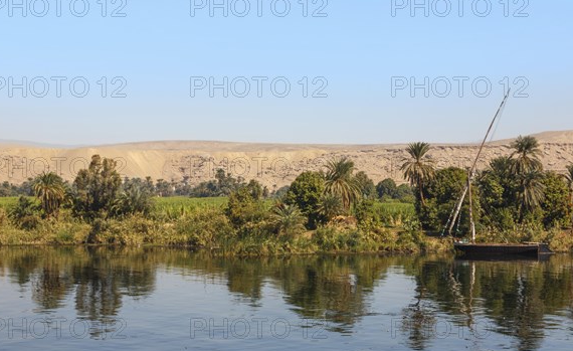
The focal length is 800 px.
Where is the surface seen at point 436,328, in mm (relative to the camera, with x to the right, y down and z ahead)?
(9037, 9189, 48224)

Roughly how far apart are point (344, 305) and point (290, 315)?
561 cm

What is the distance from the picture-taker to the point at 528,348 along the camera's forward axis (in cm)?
4243

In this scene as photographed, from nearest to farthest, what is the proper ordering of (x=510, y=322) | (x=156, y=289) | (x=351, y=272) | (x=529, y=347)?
1. (x=529, y=347)
2. (x=510, y=322)
3. (x=156, y=289)
4. (x=351, y=272)

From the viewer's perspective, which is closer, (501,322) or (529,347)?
(529,347)

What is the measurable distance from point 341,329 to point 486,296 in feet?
62.1

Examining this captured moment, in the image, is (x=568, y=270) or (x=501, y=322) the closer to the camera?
(x=501, y=322)

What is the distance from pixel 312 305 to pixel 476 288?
56.4 feet

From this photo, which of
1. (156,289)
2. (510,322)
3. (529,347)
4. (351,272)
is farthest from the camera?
(351,272)

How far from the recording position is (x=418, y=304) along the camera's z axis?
57192 millimetres

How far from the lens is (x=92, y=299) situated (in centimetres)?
5716

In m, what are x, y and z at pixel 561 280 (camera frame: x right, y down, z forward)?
(24.44, 9.30, 71.28)

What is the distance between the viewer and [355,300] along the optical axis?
192 ft

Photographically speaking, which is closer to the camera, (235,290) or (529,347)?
(529,347)

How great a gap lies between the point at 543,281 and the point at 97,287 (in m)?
38.2

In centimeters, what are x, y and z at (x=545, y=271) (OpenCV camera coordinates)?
(2543, 938, 7878)

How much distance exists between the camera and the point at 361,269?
78.3 m

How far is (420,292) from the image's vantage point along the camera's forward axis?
6297 cm

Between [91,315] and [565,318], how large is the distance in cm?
3056

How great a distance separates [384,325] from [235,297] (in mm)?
14363

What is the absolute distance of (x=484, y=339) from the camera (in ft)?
147

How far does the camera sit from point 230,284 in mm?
66666

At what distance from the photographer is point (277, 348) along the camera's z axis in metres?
41.8
